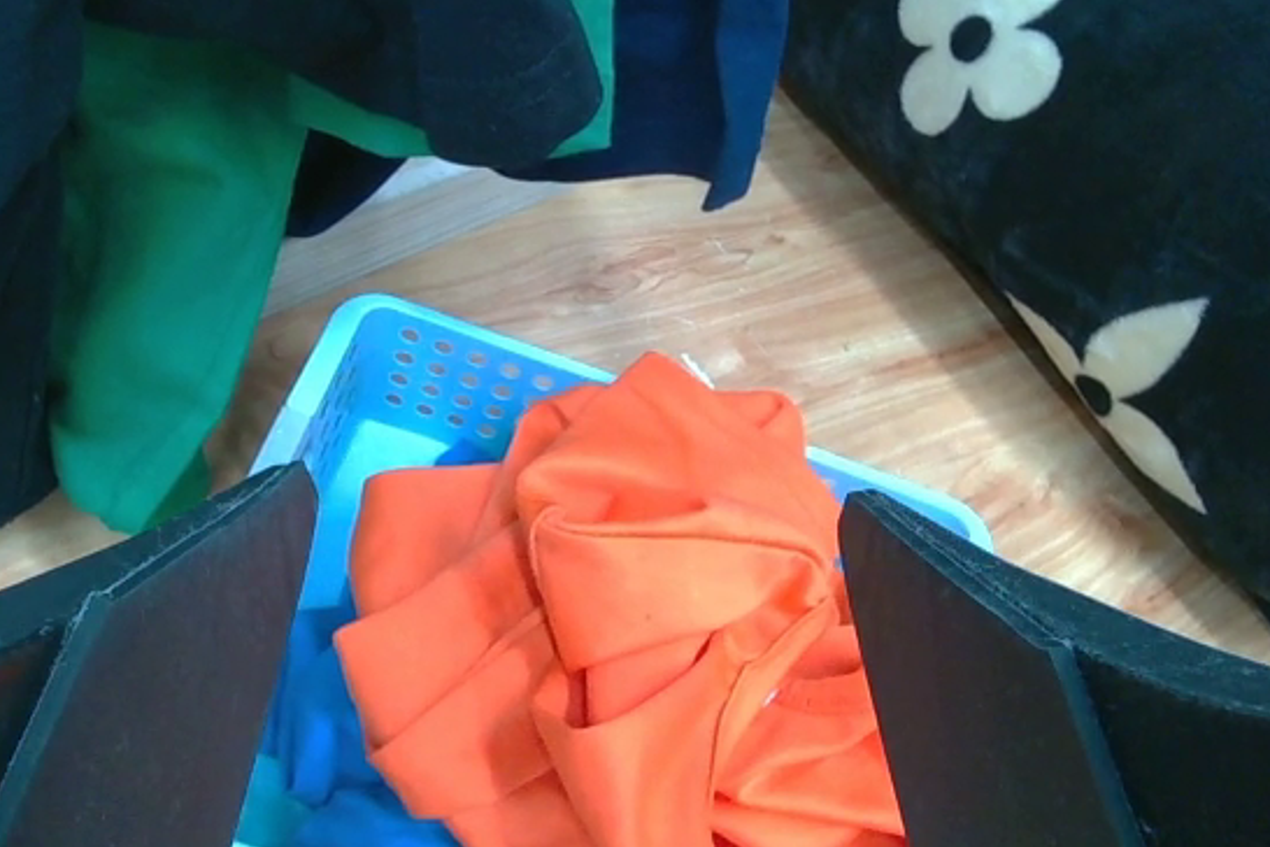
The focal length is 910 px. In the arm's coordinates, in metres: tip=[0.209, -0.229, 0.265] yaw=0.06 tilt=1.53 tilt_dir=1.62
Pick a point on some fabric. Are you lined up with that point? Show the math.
Fabric: at (598, 650)
Spot straight below the gripper: (419, 766)
Error right in the picture ≈ 0.044 m
Error up in the picture ≈ 0.026 m
Picture right, in the arm's axes = (cos(yaw), sin(yaw)) = (cos(0.06), sin(0.06)) = (0.998, 0.060)
Picture up, in the arm's axes = (-sin(yaw), cos(yaw)) = (-0.060, 0.998)
Move = error right * picture right + error up * picture up = 0.044 * (0.998, 0.060) + 0.026 * (-0.060, 0.998) = (0.042, 0.029) m
Target = tip + move = (0.209, -0.229) + (0.042, 0.029) = (0.251, -0.200) m
Length of the move = sqrt(0.042^2 + 0.029^2) = 0.051 m
Lined up (within 0.02 m)? 0.051 >= 0.02, so no
